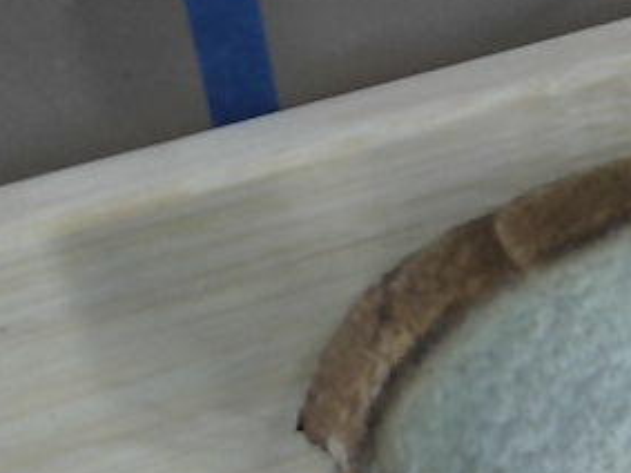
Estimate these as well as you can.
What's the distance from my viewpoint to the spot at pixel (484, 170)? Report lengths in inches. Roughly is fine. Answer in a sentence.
From where the picture was taken, the spot at pixel (484, 170) is about 6 inches away.

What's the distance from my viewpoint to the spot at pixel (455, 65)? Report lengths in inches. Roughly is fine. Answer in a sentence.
From where the picture was taken, the spot at pixel (455, 65) is about 6 inches away.

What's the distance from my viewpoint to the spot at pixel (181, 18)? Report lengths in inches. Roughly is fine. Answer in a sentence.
From where the picture was taken, the spot at pixel (181, 18) is about 5 inches away.

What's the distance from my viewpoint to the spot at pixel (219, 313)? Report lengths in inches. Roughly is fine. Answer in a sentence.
From where the picture was taken, the spot at pixel (219, 313) is about 5 inches away.

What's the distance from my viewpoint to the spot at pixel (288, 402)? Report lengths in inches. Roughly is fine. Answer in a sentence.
From where the picture was taken, the spot at pixel (288, 402) is about 6 inches away.

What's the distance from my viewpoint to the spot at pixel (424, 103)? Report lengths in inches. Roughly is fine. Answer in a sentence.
From where the picture was taken, the spot at pixel (424, 103) is about 5 inches away.

